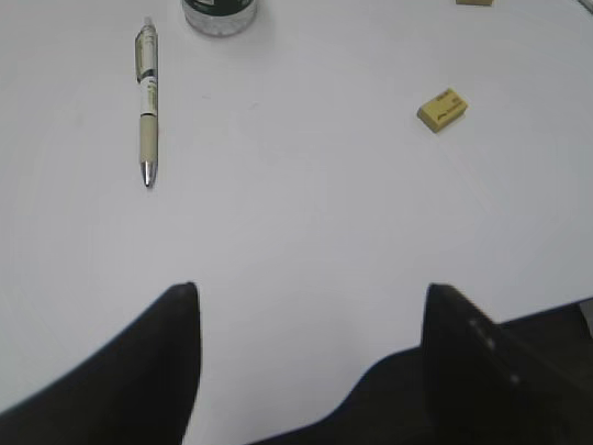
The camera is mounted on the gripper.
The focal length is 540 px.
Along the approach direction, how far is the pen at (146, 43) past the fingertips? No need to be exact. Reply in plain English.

32 cm.

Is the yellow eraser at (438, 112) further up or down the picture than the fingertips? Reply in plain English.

The yellow eraser at (438, 112) is further up in the picture.

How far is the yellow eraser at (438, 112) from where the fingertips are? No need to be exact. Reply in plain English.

About 32 cm.

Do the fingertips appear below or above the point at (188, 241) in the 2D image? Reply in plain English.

The fingertips appear below the point at (188, 241) in the 2D image.

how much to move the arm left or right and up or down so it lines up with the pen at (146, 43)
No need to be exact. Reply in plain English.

Move 12 cm to the left and 2 cm up.

